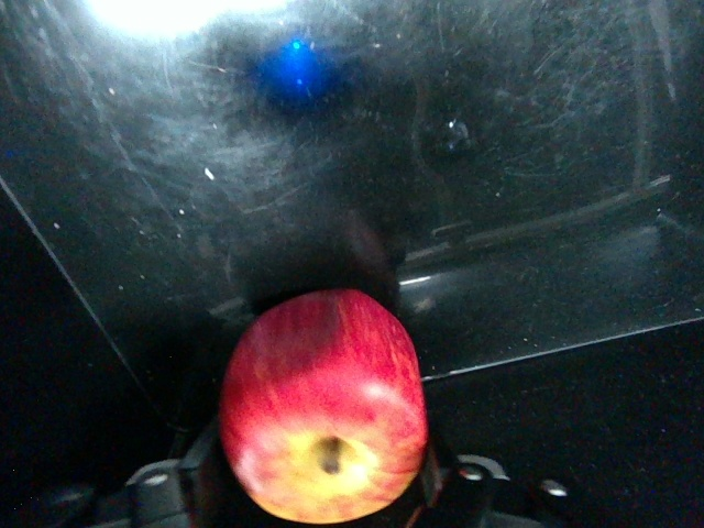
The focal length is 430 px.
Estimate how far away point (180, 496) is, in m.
0.104
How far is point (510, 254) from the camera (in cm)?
16.6
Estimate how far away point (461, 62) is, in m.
0.130
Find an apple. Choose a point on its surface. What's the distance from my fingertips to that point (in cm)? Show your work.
Where the fingertips would meet: at (328, 429), depth ~ 16.4 cm
Apple: at (325, 407), depth ~ 11.7 cm
Ahead = object depth - fingertip depth = 11.7 - 16.4 = -4.7 cm
Right of the fingertips ~ 0.2 cm
Down from the fingertips ~ -2.4 cm
Distance = sqrt(ahead**2 + right**2 + down**2) = sqrt((-4.7)**2 + 0.2**2 + (-2.4)**2) = 5.3 cm
